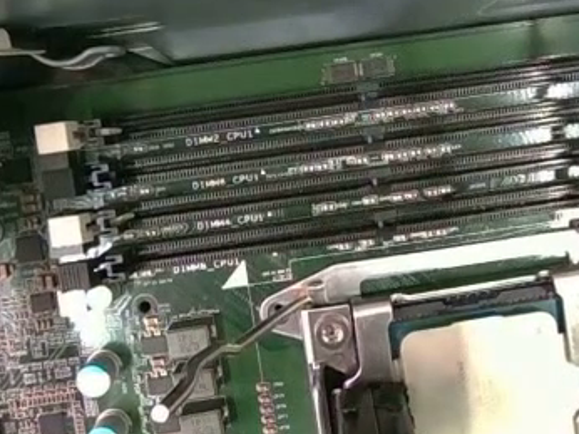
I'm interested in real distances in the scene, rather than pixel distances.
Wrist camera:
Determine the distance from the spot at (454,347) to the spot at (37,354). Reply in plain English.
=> Close to 4 inches.
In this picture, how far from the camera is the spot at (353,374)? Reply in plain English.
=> Estimated at 6 inches.
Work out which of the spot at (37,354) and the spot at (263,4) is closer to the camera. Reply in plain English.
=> Going with the spot at (263,4).
